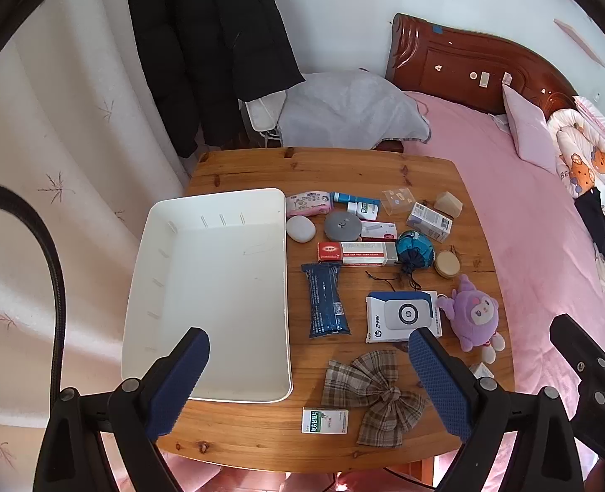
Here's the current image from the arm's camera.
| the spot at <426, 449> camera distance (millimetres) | 279 |
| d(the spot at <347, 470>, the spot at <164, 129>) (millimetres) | 803 |
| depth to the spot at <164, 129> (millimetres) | 535 |
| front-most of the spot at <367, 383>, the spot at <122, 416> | spot at <122, 416> |
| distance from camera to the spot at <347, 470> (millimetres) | 275 |
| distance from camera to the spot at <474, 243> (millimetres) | 477 |
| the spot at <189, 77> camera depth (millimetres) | 528 |
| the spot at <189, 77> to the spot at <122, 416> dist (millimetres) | 736 |
